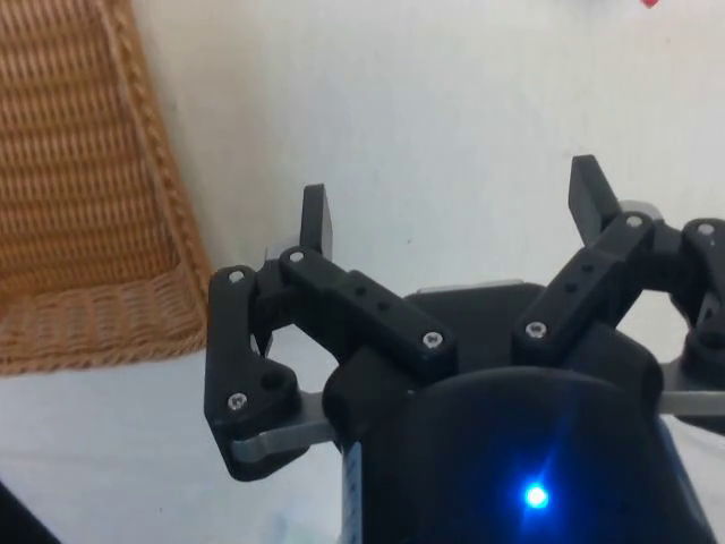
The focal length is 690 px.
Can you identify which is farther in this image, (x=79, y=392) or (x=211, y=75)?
(x=79, y=392)

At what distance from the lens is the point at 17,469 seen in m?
0.648

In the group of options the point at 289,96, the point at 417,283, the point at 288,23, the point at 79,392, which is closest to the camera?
the point at 288,23

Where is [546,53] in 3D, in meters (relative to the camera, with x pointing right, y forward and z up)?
(0.109, 0.415, 0.138)

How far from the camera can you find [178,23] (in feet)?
1.264

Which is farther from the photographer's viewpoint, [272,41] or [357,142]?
[357,142]

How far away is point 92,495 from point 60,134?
0.415 metres

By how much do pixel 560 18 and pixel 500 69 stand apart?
0.140 feet

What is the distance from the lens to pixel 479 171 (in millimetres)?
467

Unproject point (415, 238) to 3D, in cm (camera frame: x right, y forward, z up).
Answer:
(3.7, 50.1, 3.3)

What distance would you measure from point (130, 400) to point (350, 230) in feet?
0.843

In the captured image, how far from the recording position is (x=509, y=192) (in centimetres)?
48.0

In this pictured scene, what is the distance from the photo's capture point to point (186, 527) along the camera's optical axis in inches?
29.06

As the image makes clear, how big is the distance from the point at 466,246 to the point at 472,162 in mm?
72

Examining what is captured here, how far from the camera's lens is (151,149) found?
1.187 ft

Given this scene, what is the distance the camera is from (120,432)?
0.623 metres

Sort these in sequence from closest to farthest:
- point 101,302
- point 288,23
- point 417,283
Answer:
1. point 288,23
2. point 101,302
3. point 417,283

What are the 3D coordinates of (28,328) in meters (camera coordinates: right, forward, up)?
(-0.231, 0.478, -0.030)

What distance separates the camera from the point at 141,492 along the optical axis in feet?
2.256

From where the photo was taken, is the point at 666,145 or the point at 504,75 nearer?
the point at 504,75

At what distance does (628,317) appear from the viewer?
1.894ft

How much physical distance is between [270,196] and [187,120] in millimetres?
73

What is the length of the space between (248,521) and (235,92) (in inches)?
19.51
